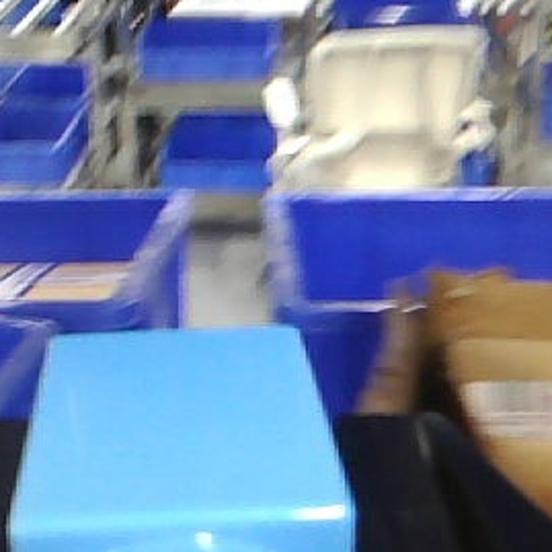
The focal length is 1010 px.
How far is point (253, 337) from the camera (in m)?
0.11
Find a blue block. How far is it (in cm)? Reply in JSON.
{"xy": [181, 516], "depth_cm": 8.5}
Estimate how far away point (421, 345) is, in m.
0.51
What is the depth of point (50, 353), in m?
0.11
